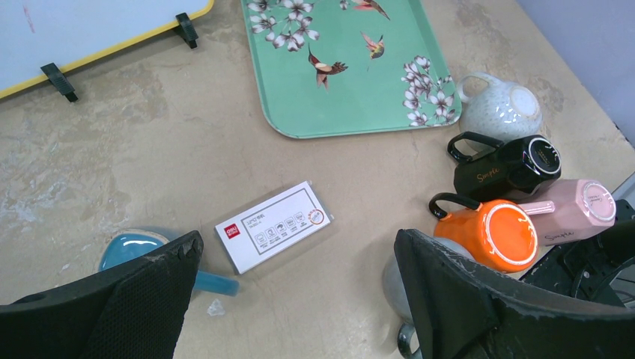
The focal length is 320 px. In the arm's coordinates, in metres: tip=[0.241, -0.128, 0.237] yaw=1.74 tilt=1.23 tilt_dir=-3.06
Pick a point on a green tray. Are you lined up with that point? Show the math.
Green tray: at (389, 93)
Spot straight below the gripper: (262, 281)
Offset right in the image ≈ 0.166 m
Offset up in the image ≈ 0.273 m
Image right, in the arm's axes = (cos(yaw), sin(yaw)) = (cos(1.74), sin(1.74)) = (-0.168, 0.986)
Image up, in the arm's axes = (-sin(yaw), cos(yaw)) = (-0.986, -0.168)
Move = offset right * image right + offset up * image up = 0.166 * (-0.168, 0.986) + 0.273 * (-0.986, -0.168) = (-0.297, 0.118) m
New position = tip + move = (0.241, -0.128) + (-0.297, 0.118) = (-0.056, -0.010) m
Length of the move = sqrt((-0.297)^2 + 0.118^2) = 0.320 m
Lined up (within 0.02 m)? 0.320 >= 0.02, so no
